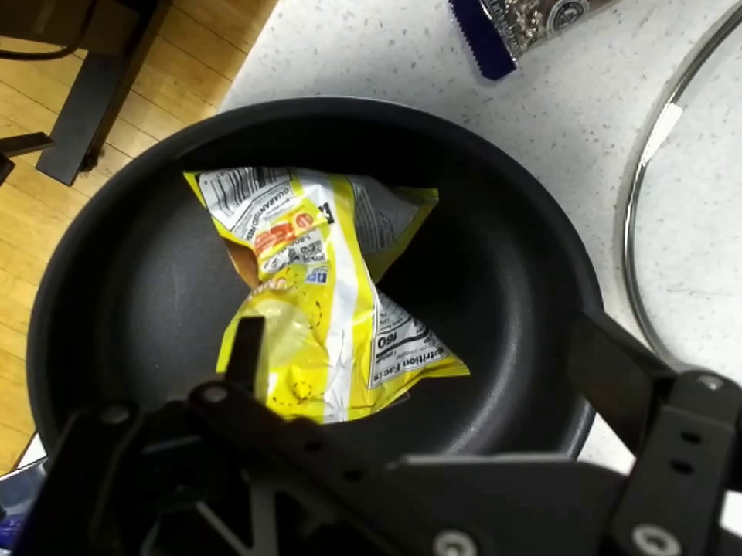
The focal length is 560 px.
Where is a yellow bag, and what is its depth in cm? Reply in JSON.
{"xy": [328, 309], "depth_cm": 23.6}
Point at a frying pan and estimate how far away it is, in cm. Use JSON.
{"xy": [162, 293], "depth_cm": 31.0}
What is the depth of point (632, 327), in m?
0.34
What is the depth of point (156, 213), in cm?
28.8
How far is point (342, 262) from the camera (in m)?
0.24
